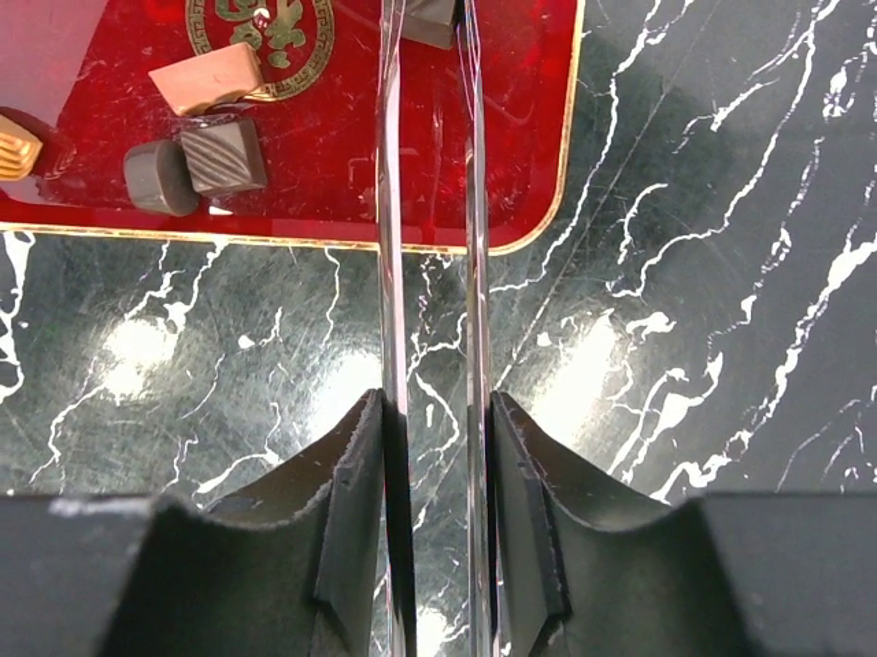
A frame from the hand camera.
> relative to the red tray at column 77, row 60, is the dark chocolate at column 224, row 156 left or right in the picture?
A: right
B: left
A
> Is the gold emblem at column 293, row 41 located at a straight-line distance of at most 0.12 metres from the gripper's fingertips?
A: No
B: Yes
A
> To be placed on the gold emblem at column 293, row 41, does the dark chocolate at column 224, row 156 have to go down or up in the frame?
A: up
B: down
A
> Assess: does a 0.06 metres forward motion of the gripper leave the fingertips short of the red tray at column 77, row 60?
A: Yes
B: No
A
